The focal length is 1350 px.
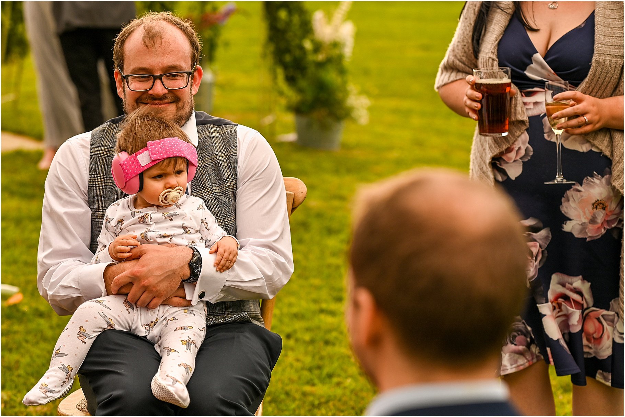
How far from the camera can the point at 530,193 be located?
511 centimetres

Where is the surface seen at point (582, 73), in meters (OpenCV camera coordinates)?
(0.98, -0.49, 4.91)

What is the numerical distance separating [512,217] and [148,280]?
2.19 metres

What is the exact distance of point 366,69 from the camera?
26859mm

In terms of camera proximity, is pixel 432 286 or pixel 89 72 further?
pixel 89 72

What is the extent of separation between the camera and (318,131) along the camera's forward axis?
16.2m

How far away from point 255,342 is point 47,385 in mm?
742

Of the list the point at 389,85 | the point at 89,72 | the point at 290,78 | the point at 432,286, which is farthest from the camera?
the point at 389,85

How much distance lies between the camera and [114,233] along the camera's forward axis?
179 inches

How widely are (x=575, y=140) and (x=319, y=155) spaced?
1078 cm

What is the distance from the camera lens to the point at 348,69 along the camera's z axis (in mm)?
16562

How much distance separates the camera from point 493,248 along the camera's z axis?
218 centimetres

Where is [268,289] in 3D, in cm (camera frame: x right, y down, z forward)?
(-15, 28, 467)

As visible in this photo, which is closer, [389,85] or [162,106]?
[162,106]

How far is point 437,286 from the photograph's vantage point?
86.0 inches

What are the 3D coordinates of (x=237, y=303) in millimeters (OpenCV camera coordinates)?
(-262, 330, 4715)

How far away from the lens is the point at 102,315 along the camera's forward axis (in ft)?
13.9

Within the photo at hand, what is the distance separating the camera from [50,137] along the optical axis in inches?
540

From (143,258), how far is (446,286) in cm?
231

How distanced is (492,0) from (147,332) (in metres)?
1.92

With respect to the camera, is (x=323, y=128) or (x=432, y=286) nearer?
(x=432, y=286)

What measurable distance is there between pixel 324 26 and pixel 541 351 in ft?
36.9

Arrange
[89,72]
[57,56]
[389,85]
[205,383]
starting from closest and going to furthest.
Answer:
1. [205,383]
2. [89,72]
3. [57,56]
4. [389,85]
